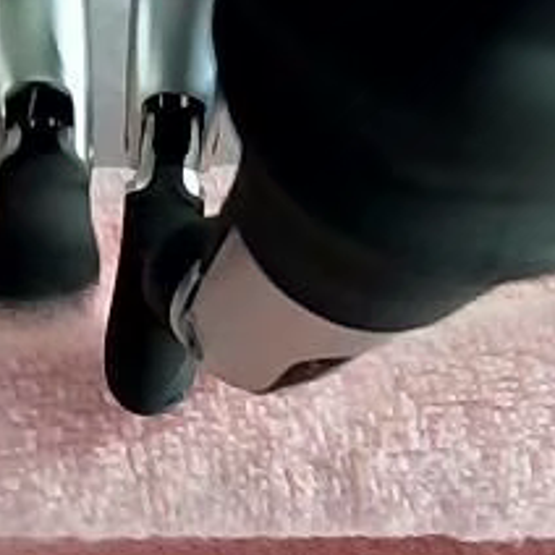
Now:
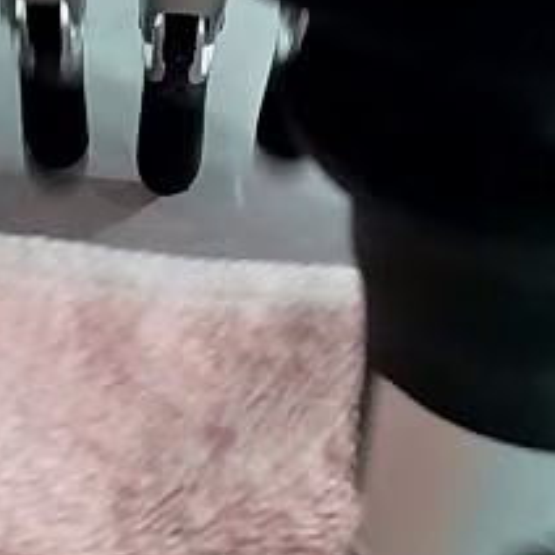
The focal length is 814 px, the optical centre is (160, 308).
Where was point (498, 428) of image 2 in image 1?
on the gripper
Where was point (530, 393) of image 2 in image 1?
on the gripper
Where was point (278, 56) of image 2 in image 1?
out of view
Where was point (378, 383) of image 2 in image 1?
on the gripper
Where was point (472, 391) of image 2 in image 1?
on the gripper
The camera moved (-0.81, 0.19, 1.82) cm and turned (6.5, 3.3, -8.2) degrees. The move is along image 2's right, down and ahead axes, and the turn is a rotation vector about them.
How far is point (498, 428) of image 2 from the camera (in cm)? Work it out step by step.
Match in image 1: it moves with the camera, so can't triangulate
Depth ≈ 7.2 cm
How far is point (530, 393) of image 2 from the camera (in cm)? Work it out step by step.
Match in image 1: it moves with the camera, so can't triangulate
Depth ≈ 6.8 cm
